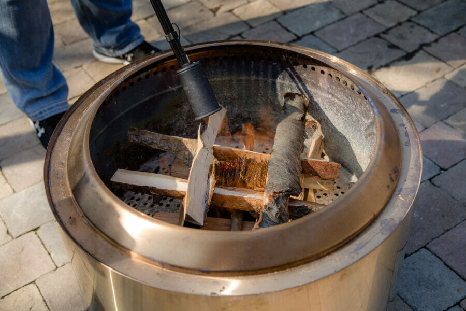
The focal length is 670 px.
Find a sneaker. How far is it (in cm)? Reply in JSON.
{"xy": [129, 55], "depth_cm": 203.6}
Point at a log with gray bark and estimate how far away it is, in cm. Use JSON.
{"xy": [285, 161], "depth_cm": 124.2}
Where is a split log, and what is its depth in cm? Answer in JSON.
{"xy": [217, 197], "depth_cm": 123.0}
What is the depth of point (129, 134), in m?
1.332
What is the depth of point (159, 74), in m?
1.353
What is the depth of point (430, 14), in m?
2.174
